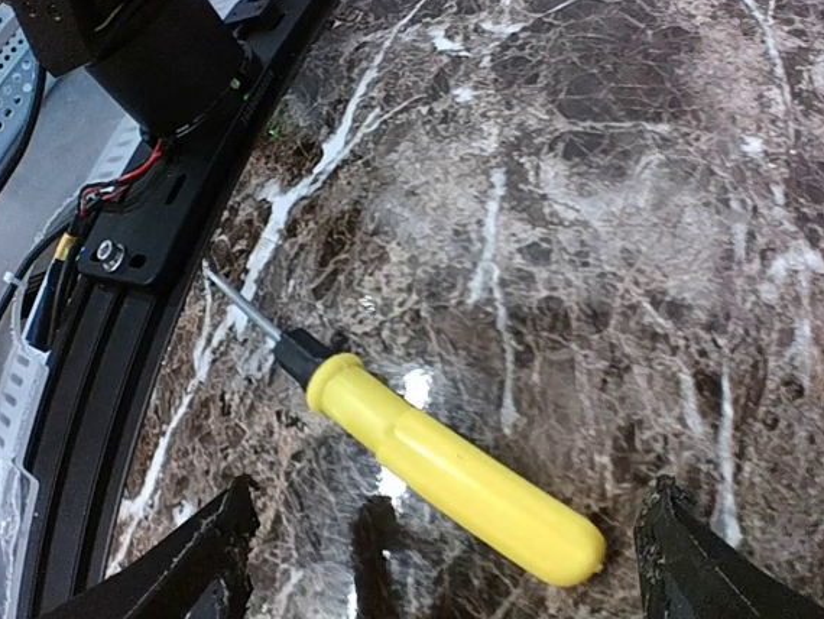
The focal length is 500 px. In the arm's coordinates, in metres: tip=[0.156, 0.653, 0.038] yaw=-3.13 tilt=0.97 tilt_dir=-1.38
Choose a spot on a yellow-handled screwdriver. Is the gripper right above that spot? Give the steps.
Yellow-handled screwdriver: pixel (457, 477)
Where the gripper would land: (454, 523)
Gap right in the image: about 0.002 m
Gap up in the image: about 0.011 m
Image right, in the arm's axes = (cos(yaw), sin(yaw)) = (cos(-3.13), sin(-3.13)) = (-1.000, -0.012)
Image up, in the arm's axes = (-sin(yaw), cos(yaw)) = (0.012, -1.000)
Move = gap right * image right + gap up * image up = 0.002 * (-1.000, -0.012) + 0.011 * (0.012, -1.000) = (-0.002, -0.011) m
New position = tip + move = (0.156, 0.653) + (-0.002, -0.011) = (0.154, 0.642) m
Length of the move = sqrt((-0.002)^2 + (-0.011)^2) = 0.011 m
Lined up (within 0.02 m)? 0.011 < 0.02, so yes
